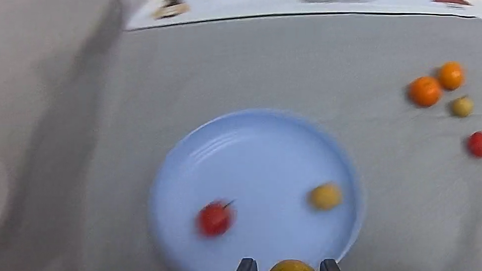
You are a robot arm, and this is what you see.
Moving the small yellow fruit @ [324, 196] over to the red fruit @ [215, 219] requires a horizontal shift in the frame to the left.
For the blue plate @ [251, 143] to get to the small yellow fruit @ [324, 196], it must be dragged across the image to the right.
Looking at the image, the blue plate @ [251, 143] is positioned relative to the small yellow fruit @ [324, 196] in this vertical direction: up.
